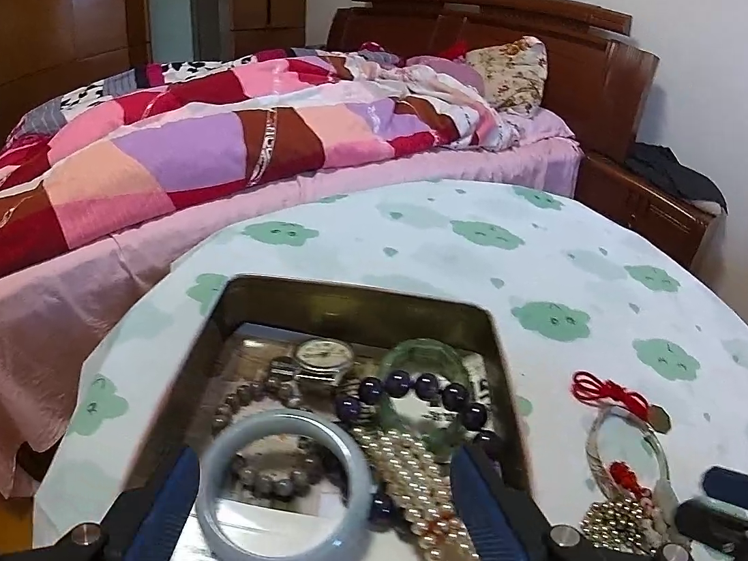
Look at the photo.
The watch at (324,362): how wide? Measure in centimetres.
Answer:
Somewhere near 3.2 cm.
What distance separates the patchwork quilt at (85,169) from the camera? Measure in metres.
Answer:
About 0.646 m.
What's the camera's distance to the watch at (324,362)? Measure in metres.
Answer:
Roughly 0.219 m.
